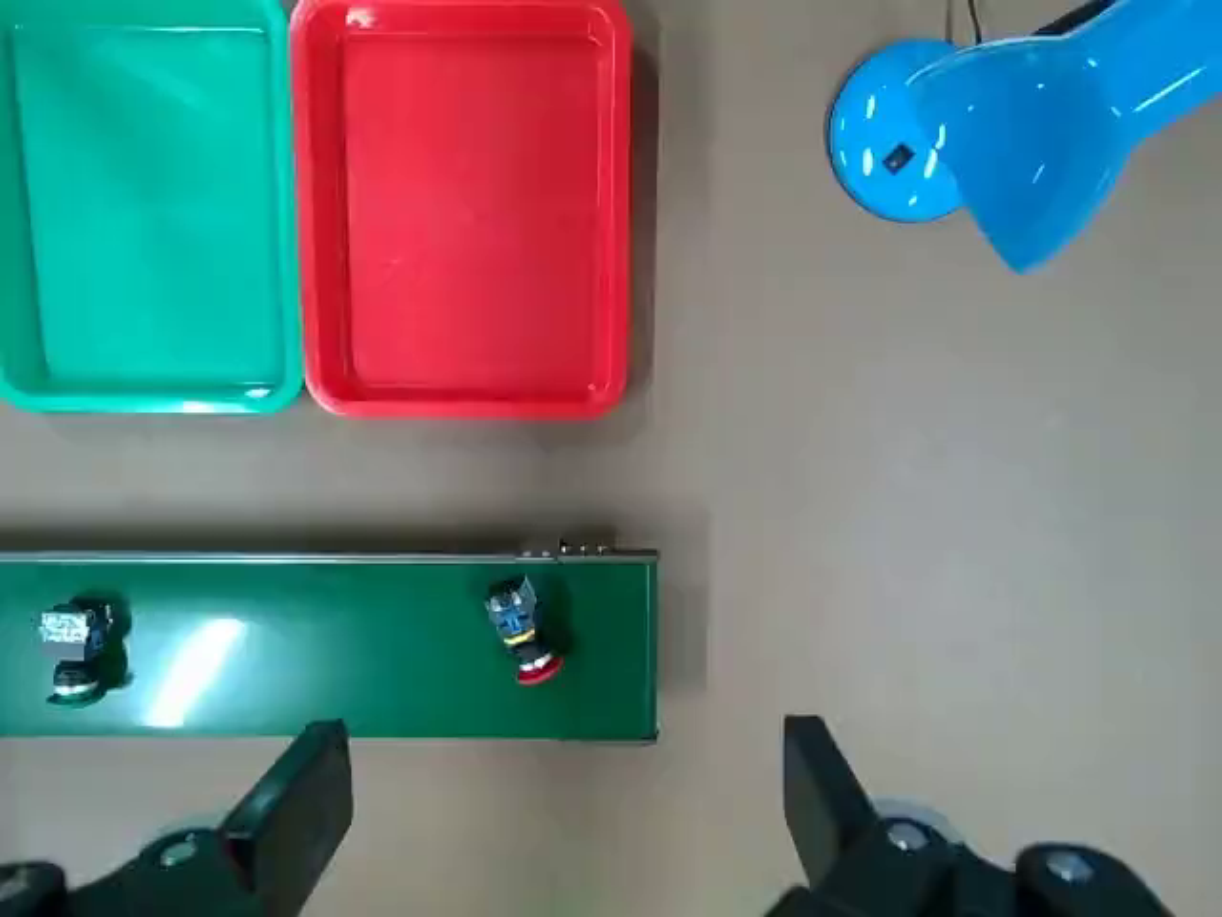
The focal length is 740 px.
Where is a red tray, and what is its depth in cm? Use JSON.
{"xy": [464, 123], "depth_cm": 59.9}
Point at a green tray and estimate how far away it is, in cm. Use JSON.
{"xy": [256, 644], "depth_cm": 59.6}
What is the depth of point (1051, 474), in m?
0.642
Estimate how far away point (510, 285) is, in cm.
61.8
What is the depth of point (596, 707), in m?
0.599
